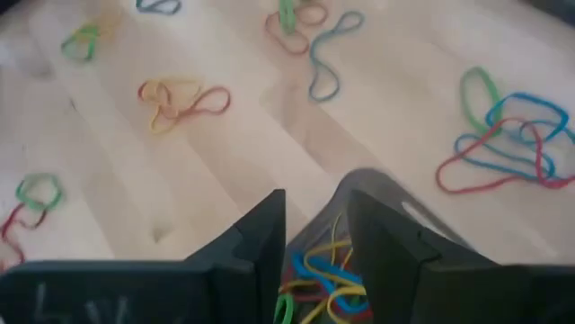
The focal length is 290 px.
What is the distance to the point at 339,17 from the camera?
36.2 centimetres

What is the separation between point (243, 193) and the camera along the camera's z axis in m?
0.310

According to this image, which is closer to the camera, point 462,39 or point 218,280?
point 218,280

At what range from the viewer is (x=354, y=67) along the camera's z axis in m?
0.333

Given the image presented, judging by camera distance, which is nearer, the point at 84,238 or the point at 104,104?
the point at 84,238

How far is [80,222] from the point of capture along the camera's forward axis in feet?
1.115

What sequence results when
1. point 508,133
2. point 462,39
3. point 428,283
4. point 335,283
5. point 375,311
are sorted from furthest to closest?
point 462,39 → point 508,133 → point 335,283 → point 375,311 → point 428,283

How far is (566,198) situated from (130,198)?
430 millimetres

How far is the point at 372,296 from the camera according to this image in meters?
0.085

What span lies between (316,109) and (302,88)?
0.108 ft

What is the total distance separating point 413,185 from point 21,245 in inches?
17.78

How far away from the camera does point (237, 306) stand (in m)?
0.046

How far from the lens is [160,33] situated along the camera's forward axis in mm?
417

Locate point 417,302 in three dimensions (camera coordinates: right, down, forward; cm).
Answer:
(2.8, 3.1, 6.1)

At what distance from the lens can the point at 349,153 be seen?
0.986 ft

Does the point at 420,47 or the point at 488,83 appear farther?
the point at 420,47

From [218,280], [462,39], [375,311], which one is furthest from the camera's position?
[462,39]

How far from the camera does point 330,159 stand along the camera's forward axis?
11.92 inches

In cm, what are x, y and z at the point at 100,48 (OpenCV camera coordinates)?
(-28.0, -16.6, 43.3)

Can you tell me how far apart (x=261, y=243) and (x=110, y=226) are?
333 millimetres

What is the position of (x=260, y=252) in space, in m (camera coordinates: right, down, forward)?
(-0.006, 0.020, 0.063)

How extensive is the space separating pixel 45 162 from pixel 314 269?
0.378m

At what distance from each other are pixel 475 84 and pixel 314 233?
22.4 centimetres
